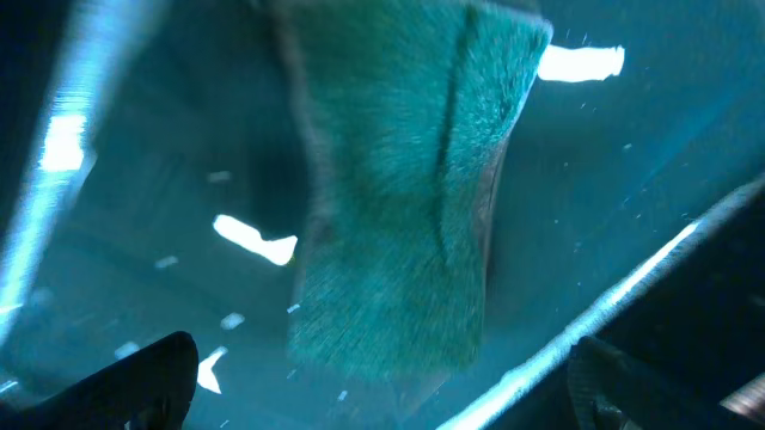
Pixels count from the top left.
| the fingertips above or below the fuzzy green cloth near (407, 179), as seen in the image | below |
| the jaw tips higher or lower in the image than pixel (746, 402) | higher |
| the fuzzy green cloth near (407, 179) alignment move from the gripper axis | right: 0.01 m / up: 0.03 m |
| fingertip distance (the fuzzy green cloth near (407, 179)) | 0.05 m |
